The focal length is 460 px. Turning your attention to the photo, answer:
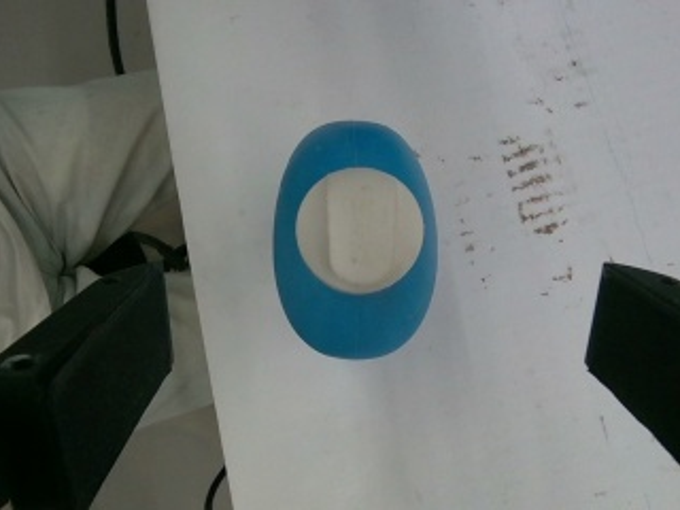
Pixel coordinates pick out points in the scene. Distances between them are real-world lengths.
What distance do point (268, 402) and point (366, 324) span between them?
0.18m

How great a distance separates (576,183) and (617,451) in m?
0.17

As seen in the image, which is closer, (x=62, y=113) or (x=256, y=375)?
(x=256, y=375)

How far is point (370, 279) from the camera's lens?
108 mm

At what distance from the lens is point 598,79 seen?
328 millimetres

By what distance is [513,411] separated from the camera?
0.29m

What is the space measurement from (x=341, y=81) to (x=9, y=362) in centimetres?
30.2

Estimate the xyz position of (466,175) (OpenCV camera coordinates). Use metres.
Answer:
(0.086, -0.055, 0.316)

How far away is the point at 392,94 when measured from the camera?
0.33 metres

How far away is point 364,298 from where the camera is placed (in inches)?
5.05

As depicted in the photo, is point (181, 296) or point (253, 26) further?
point (181, 296)

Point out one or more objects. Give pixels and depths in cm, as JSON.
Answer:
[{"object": "bottle", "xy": [358, 241], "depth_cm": 10.9}]

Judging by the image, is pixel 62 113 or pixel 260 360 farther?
pixel 62 113

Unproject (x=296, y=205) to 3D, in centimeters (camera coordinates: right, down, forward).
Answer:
(-1.3, -1.5, 13.4)

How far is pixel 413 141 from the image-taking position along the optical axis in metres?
0.32

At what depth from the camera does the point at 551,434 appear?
290 millimetres

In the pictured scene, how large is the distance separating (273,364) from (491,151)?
8.10 inches

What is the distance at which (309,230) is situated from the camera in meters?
0.12
